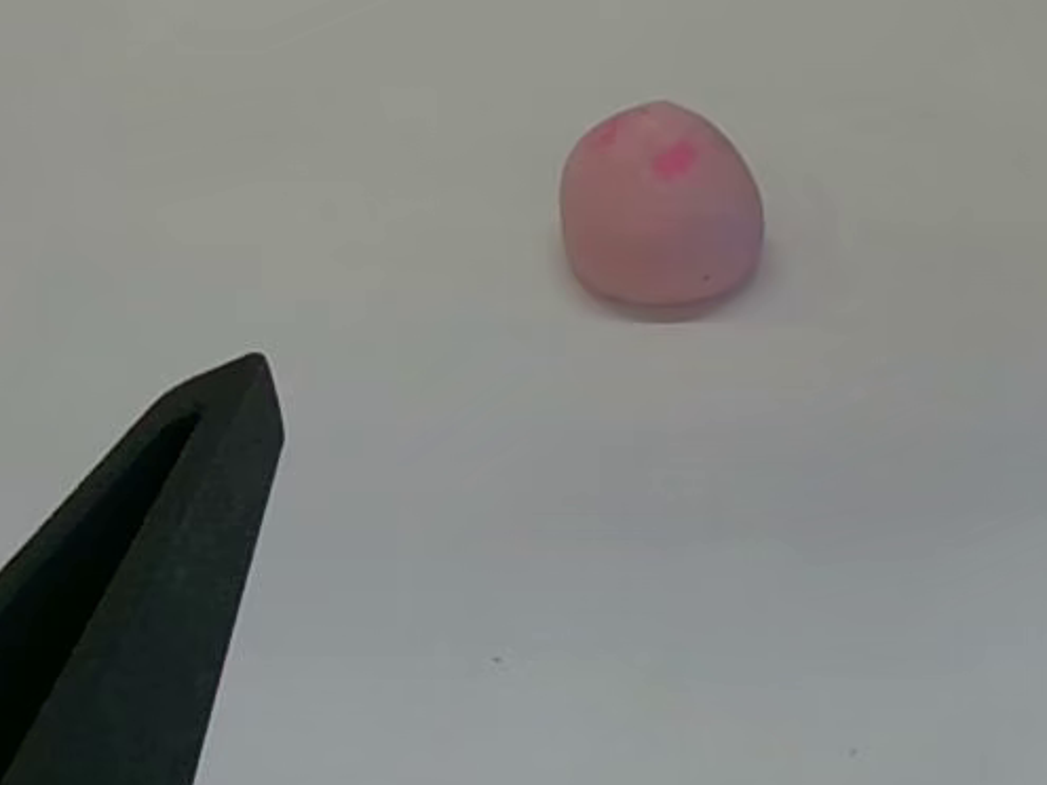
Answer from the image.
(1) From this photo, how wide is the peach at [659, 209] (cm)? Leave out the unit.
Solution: 5.9
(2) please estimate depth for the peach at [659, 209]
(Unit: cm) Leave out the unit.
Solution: 38.3
